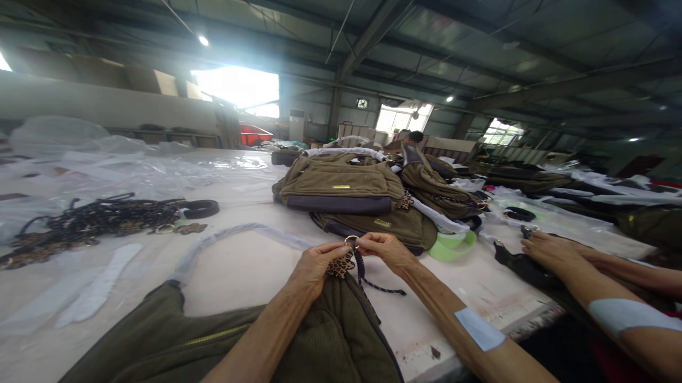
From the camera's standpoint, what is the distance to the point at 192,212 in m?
0.481

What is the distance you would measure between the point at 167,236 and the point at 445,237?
69.3cm

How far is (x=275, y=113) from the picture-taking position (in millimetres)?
6829

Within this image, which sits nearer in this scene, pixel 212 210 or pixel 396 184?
pixel 396 184

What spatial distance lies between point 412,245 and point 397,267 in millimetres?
145

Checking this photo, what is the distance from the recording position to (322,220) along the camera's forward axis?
1.337ft

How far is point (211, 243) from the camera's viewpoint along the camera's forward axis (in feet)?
1.261

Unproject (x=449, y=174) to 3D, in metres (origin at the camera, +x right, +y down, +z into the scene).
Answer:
(0.805, -0.155, 1.240)

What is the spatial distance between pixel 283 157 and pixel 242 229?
0.811m

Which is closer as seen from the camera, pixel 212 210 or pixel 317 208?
pixel 317 208

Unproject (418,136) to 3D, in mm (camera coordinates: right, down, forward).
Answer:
(971, -902, 2104)

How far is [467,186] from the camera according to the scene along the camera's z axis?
102.3 centimetres

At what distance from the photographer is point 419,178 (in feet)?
1.491

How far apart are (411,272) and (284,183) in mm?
405

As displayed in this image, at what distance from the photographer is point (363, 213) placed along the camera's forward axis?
0.415 m

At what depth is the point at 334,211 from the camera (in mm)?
418

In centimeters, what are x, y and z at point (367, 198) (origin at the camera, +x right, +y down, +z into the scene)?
(6.1, 2.8, 39.9)

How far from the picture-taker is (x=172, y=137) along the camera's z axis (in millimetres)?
1956

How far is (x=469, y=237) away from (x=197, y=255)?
0.699 metres

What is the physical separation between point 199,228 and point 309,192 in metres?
0.319
